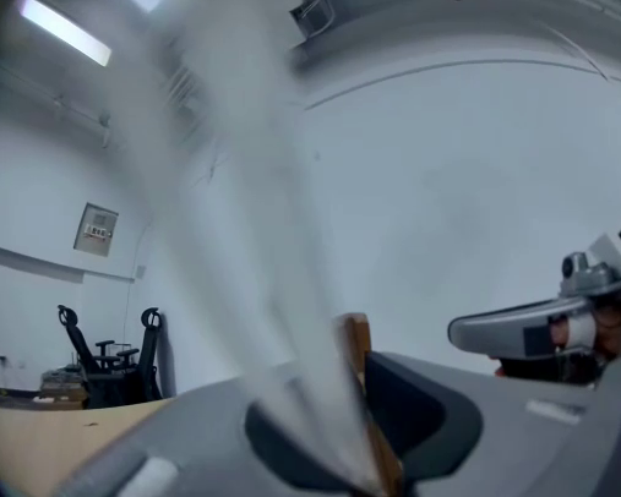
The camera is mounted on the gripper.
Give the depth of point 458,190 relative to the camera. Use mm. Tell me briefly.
In this image, the depth of point 458,190 is roughly 386 millimeters.
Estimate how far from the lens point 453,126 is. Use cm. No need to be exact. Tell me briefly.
The camera is separated from point 453,126 by 43 centimeters.
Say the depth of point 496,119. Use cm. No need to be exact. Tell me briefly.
The camera sees point 496,119 at a depth of 34 centimeters.
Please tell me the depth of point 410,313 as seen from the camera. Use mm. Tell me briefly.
The range from the camera to point 410,313 is 386 millimeters.
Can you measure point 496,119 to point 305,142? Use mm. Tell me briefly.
Point 305,142 lies at a distance from point 496,119 of about 750 millimeters.
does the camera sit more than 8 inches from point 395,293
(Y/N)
Y
